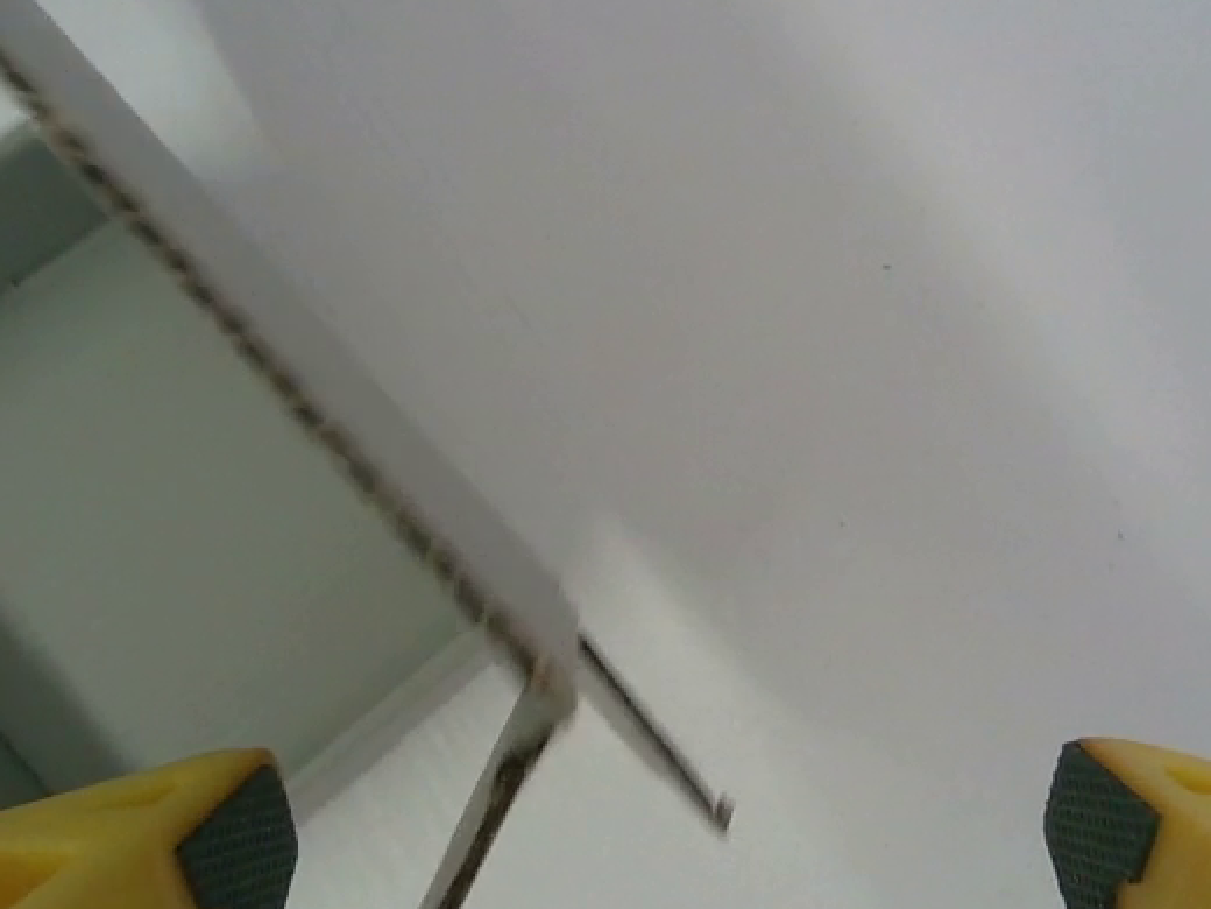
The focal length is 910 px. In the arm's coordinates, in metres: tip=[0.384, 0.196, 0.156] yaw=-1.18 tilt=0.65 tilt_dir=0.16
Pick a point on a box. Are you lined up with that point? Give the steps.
Box: pixel (126, 469)
Where the gripper would land if lowered straight down: (581, 683)
Gap right in the image ≈ -0.110 m
Gap up in the image ≈ 0.051 m
Image right, in the arm's axes = (cos(yaw), sin(yaw)) = (cos(-1.18), sin(-1.18)) = (0.381, -0.925)
Image up, in the arm's axes = (-sin(yaw), cos(yaw)) = (0.925, 0.381)
Move = gap right * image right + gap up * image up = -0.110 * (0.381, -0.925) + 0.051 * (0.925, 0.381) = (0.005, 0.121) m
Goal = tip + move = (0.384, 0.196) + (0.005, 0.121) = (0.389, 0.317) m
Length of the move = sqrt(0.005^2 + 0.121^2) = 0.121 m
Lined up (within 0.02 m)? 0.121 >= 0.02, so no
